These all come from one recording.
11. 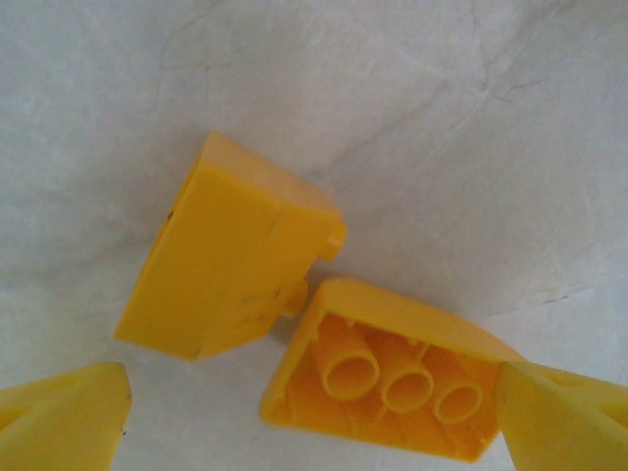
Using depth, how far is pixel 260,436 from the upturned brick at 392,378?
5.3 cm.
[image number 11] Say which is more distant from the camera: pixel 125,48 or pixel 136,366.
Pixel 136,366.
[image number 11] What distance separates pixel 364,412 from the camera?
9.2 cm.
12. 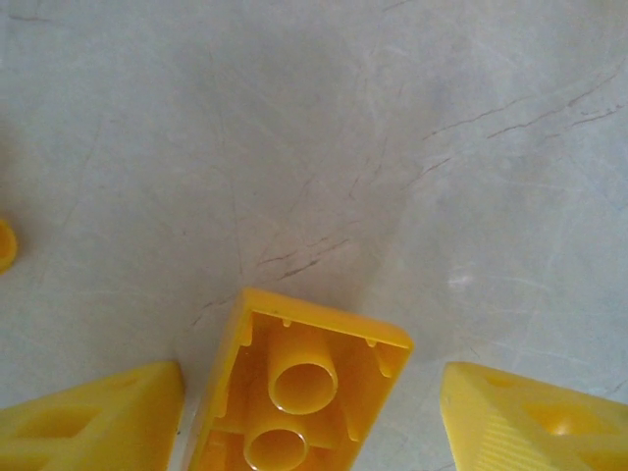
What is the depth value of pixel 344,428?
8.3 cm.
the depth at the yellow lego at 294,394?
7.5 cm.
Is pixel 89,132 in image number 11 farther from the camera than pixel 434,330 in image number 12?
No.
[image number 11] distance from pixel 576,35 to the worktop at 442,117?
3.5 cm.
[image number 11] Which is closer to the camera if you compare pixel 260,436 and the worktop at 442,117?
The worktop at 442,117.
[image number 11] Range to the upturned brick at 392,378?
8.7 cm.
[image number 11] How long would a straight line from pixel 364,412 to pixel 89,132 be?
8.6 cm.
